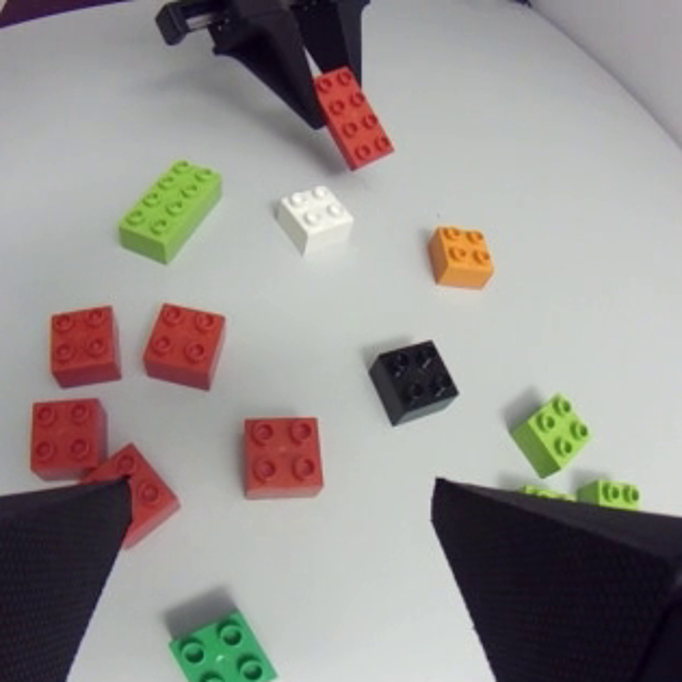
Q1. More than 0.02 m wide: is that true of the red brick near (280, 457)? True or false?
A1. True

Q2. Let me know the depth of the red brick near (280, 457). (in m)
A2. 0.201 m

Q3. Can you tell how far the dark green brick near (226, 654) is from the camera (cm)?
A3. 16.1 cm

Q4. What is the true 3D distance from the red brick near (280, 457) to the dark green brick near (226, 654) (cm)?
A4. 8.3 cm

